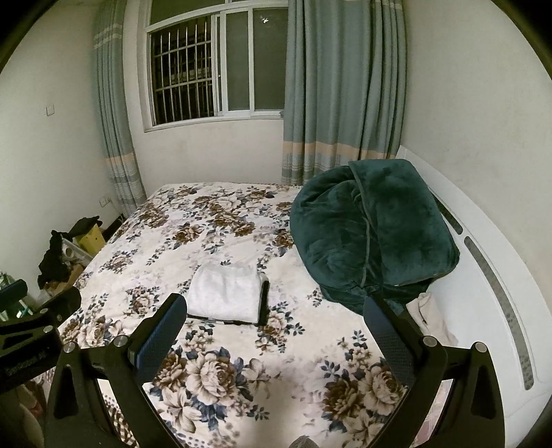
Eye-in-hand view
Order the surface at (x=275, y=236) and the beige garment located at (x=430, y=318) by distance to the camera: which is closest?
the beige garment located at (x=430, y=318)
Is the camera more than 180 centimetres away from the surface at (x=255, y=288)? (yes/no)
no
